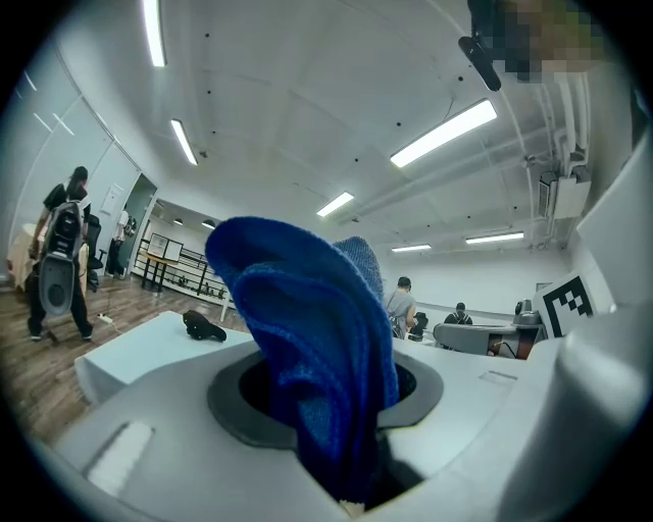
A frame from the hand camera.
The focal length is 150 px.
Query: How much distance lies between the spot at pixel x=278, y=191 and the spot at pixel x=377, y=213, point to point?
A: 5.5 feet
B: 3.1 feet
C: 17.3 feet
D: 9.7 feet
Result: D: 9.7 feet
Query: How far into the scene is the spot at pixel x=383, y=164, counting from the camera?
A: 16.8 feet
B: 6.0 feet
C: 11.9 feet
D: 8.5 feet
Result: D: 8.5 feet
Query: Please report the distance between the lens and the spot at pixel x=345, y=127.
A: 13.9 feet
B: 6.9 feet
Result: B: 6.9 feet
